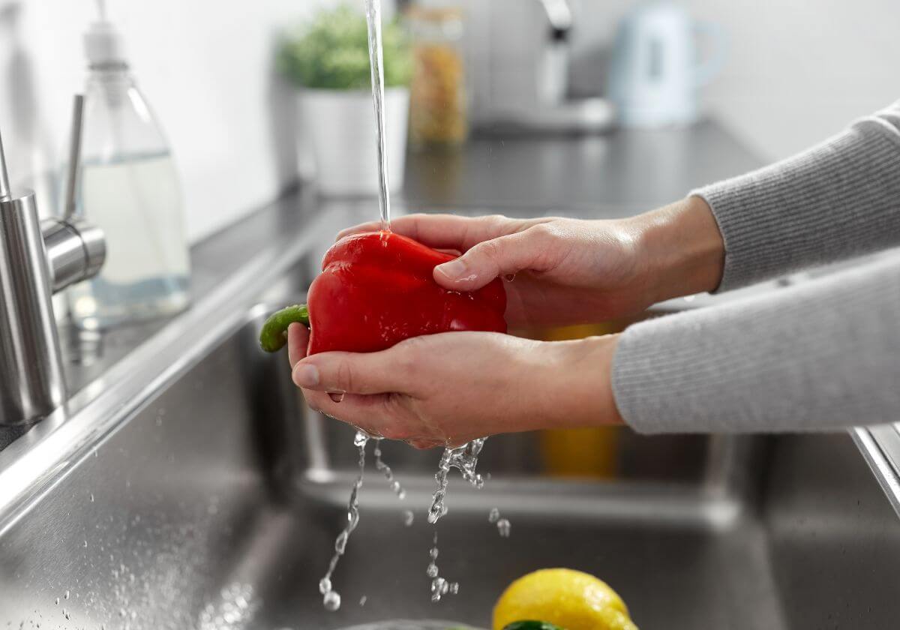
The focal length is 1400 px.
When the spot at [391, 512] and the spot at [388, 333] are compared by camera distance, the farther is the spot at [391, 512].
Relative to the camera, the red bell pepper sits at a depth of 28.3 inches.
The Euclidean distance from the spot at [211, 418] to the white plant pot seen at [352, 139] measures 16.3 inches.
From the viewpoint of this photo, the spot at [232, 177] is 44.9 inches away.
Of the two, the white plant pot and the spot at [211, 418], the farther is the white plant pot.
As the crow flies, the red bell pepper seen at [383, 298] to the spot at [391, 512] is 11.0 inches.
